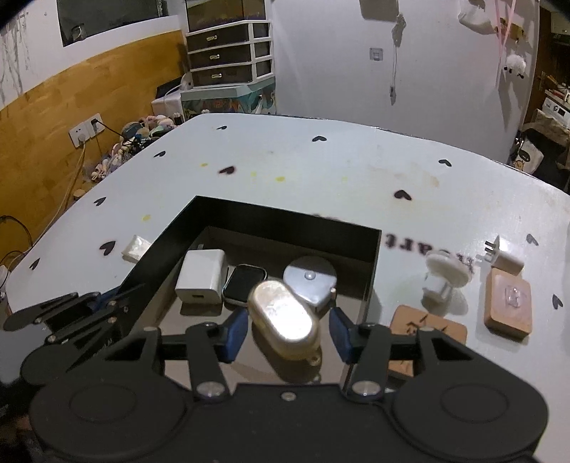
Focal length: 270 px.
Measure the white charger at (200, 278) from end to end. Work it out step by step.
Physical size ≈ 5.6 cm
Opposite edges: (197, 304), (205, 249)
Size in the image = sqrt((205 - 197)^2 + (304 - 249)^2) = 56 px
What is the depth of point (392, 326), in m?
0.205
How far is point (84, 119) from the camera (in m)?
0.748
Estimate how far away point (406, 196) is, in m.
0.355
